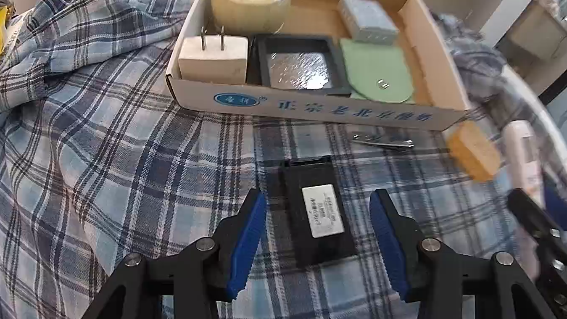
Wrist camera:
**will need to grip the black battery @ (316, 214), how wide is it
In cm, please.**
I'd estimate 3 cm.

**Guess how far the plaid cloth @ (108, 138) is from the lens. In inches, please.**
About 6 in.

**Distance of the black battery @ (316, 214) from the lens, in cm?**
Approximately 15 cm.

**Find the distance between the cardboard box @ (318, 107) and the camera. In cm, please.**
It's roughly 18 cm from the lens.

